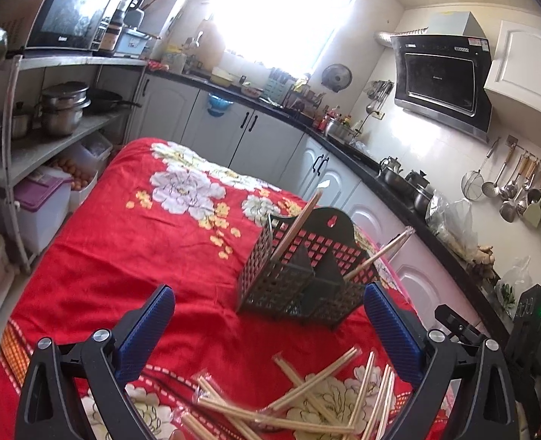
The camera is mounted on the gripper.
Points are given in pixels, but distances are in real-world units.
The vector from pixel (394, 66) to pixel (104, 239) has a length of ninety-seven inches.
Pixel (304, 377) is at a depth of ten inches.
Relative to pixel (124, 89), pixel (394, 66) is further back by seventeen inches.
In camera coordinates, pixel (155, 67) has a depth of forty-five inches.
From the lens, pixel (104, 239) is about ten inches away.
Of pixel (120, 79) and pixel (304, 247), the lower depth value goes to pixel (304, 247).
